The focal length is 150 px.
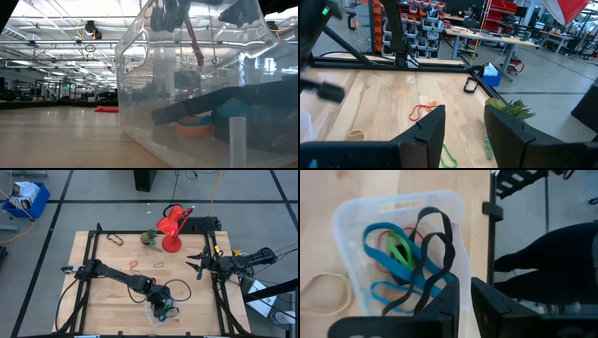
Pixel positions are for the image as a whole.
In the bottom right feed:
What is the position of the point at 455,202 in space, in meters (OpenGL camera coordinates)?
(0.010, 0.100, -0.284)

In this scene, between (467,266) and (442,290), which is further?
(467,266)

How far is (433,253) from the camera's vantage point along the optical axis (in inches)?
10.10

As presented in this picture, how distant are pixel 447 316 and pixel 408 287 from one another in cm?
17.9

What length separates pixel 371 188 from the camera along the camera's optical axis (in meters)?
0.215

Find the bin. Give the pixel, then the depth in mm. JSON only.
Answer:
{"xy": [346, 221], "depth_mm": 198}

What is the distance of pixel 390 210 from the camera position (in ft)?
0.750

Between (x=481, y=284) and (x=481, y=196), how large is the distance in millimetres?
262

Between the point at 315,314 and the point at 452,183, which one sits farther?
the point at 452,183

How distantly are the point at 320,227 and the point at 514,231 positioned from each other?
5.312ft

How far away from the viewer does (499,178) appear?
0.482 m

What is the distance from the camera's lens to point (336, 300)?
0.610 feet

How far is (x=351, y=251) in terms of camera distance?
0.199 m

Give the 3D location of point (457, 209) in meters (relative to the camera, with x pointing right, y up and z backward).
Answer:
(0.013, 0.087, -0.283)

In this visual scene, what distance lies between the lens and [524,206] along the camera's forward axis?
1704 mm

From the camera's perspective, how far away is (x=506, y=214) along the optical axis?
154.0 centimetres

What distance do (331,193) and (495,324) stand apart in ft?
0.779

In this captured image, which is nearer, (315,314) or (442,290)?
(442,290)
